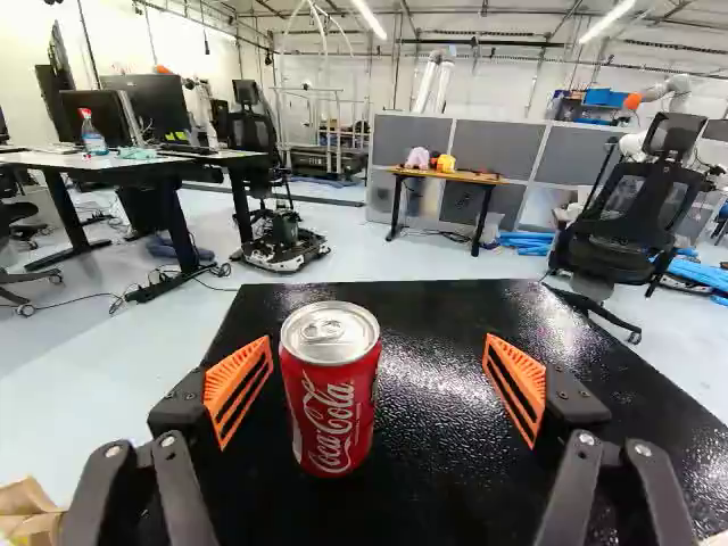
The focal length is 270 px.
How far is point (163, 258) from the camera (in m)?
2.161
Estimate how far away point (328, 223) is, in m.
3.205
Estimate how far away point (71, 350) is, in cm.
127.3
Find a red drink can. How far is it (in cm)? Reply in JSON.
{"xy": [331, 391], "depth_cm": 14.7}
